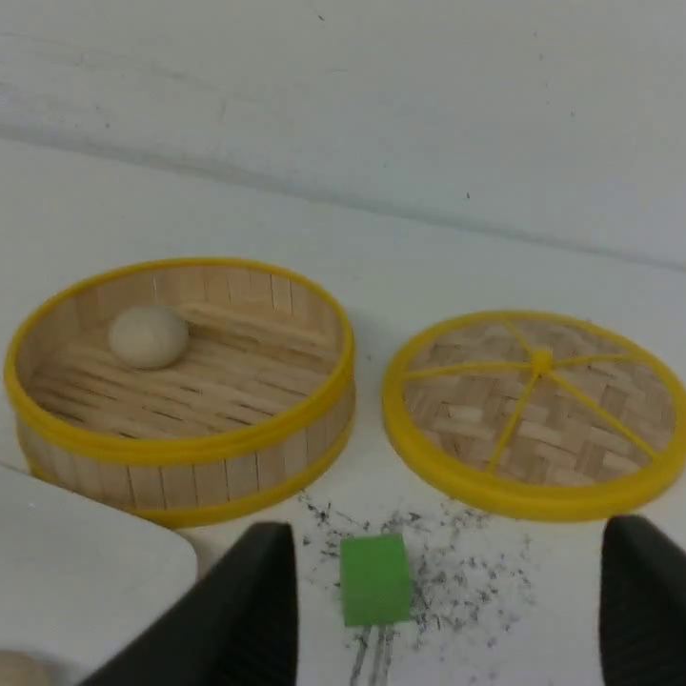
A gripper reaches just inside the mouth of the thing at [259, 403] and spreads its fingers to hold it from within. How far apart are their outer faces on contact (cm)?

20.9 cm

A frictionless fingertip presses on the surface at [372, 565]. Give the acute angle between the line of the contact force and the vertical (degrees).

4 degrees

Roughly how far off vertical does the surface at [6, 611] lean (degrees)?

89 degrees

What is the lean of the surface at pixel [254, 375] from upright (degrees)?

89 degrees

